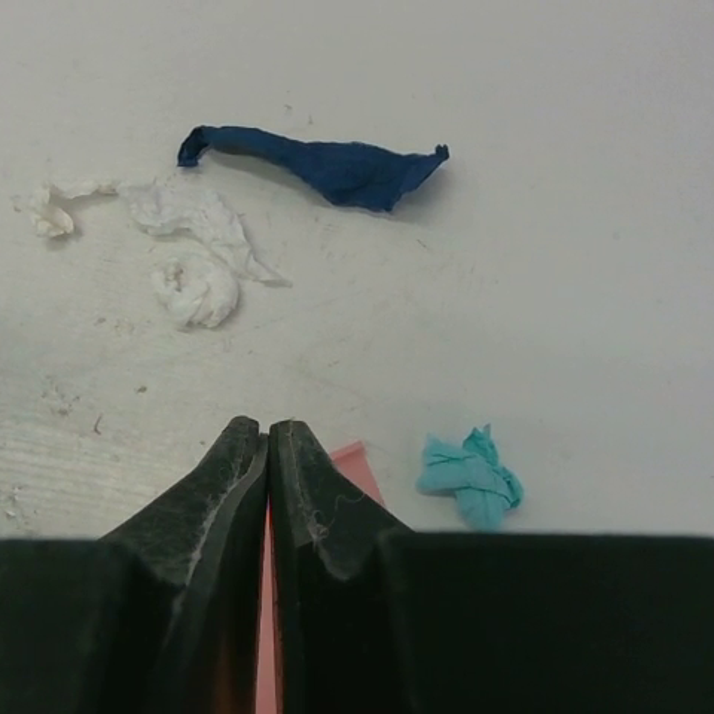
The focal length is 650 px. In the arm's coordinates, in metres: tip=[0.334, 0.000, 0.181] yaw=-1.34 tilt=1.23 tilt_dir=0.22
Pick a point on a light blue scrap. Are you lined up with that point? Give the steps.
Light blue scrap: pixel (469, 479)
Going straight down, the gripper lands at: (259, 520)
Offset right in the picture ≈ 0.102 m
Offset up in the picture ≈ 0.017 m
Picture right, in the arm's axes = (cos(yaw), sin(yaw)) = (cos(-1.34), sin(-1.34)) = (0.229, -0.973)
Picture up, in the arm's axes = (-sin(yaw), cos(yaw)) = (0.973, 0.229)
Move = offset right × picture right + offset up × picture up = 0.102 × (0.229, -0.973) + 0.017 × (0.973, 0.229) = (0.040, -0.095) m
Goal = tip + move = (0.334, 0.000) + (0.040, -0.095) = (0.374, -0.095) m
Length of the move = √(0.040² + (-0.095)²) = 0.103 m
Lined up (within 0.02 m)? 0.103 ≥ 0.02, so no
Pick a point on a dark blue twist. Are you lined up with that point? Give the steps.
Dark blue twist: pixel (323, 164)
Going straight down, the gripper lands at: (259, 520)
Offset right in the picture ≈ 0.035 m
Offset up in the picture ≈ 0.199 m
Picture right, in the arm's axes = (cos(yaw), sin(yaw)) = (cos(-1.34), sin(-1.34)) = (0.229, -0.973)
Picture up, in the arm's axes = (-sin(yaw), cos(yaw)) = (0.973, 0.229)
Move = offset right × picture right + offset up × picture up = 0.035 × (0.229, -0.973) + 0.199 × (0.973, 0.229) = (0.202, 0.012) m
Goal = tip + move = (0.334, 0.000) + (0.202, 0.012) = (0.536, 0.012) m
Length of the move = √(0.202² + 0.012²) = 0.202 m
Lined up (within 0.02 m)? 0.202 ≥ 0.02, so no
